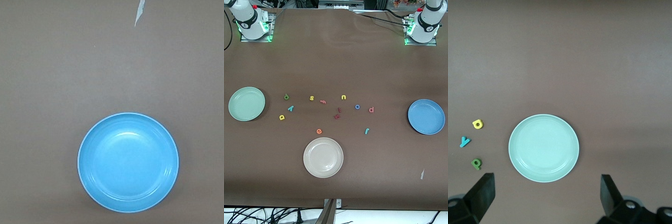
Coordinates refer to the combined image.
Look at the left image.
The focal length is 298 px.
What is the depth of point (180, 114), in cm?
59.9
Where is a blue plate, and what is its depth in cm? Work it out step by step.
Position in the image: (128, 162)
Edge pixels: (77, 162), (179, 162)
Span in the image = 179 − 77 = 102 px
Real span ≈ 19.8 cm
Distance = focal length × real span ÷ span in the image = 298 × 19.8 ÷ 102 = 57.8 cm
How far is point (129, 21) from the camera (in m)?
0.577
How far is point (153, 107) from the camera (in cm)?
59.6
